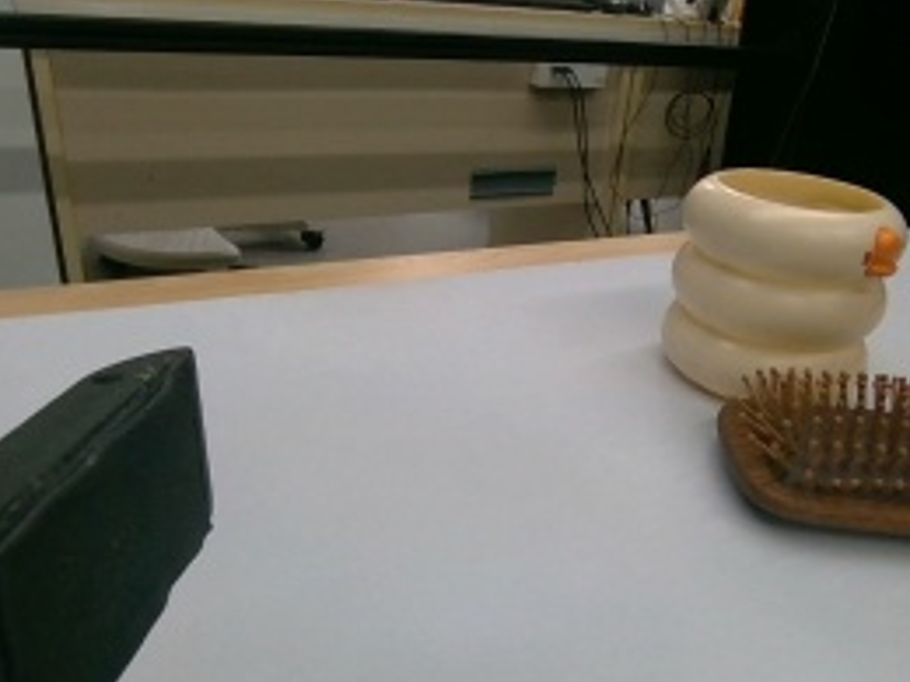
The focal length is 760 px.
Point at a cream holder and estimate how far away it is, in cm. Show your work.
Pixel: (789, 257)
Edges: (672, 268), (882, 307)
Size in the image = √((882 - 672)² + (307 - 268)²) = 214 px
True size ≈ 9.6 cm
Depth = focal length × true size / size in the image = 760 × 9.6 / 214 = 34.1 cm
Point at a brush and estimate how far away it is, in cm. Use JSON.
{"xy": [824, 431], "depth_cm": 30.4}
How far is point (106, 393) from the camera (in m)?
0.079
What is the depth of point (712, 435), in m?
0.345
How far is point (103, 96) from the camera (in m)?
1.280
